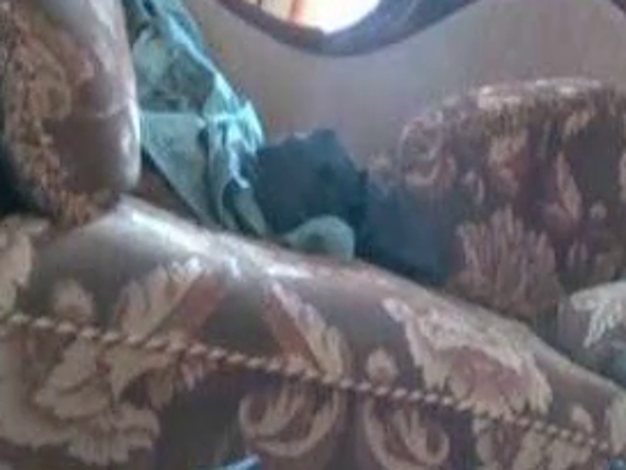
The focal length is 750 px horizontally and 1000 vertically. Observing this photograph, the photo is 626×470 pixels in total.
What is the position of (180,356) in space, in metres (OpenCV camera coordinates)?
(-0.152, 0.106, 0.900)

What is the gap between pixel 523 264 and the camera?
1662 mm

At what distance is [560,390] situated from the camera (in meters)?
1.088

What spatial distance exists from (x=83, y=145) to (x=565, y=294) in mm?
1151

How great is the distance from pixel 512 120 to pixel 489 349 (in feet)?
2.363

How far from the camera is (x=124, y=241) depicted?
962 millimetres

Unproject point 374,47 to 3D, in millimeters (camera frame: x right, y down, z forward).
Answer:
(164, -364, 1917)

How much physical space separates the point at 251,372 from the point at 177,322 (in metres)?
0.098

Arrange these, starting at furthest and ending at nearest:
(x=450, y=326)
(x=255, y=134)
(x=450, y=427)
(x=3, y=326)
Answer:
(x=255, y=134) → (x=450, y=326) → (x=450, y=427) → (x=3, y=326)

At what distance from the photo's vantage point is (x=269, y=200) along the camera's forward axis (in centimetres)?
141.7

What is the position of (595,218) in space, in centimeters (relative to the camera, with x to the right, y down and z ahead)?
(68.6, -3.0, 174.5)

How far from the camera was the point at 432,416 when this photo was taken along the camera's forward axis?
3.215ft

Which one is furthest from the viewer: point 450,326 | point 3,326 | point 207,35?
point 207,35

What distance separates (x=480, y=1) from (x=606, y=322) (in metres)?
0.850

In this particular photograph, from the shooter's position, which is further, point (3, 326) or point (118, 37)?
point (118, 37)

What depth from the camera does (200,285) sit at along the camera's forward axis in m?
0.946

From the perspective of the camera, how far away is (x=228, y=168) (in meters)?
1.369

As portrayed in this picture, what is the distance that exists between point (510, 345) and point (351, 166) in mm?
448

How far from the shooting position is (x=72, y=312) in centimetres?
87.1

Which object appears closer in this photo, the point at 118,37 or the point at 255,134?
the point at 118,37

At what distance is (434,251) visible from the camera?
1.502 m

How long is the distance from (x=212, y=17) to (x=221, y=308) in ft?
3.194

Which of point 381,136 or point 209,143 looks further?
point 381,136
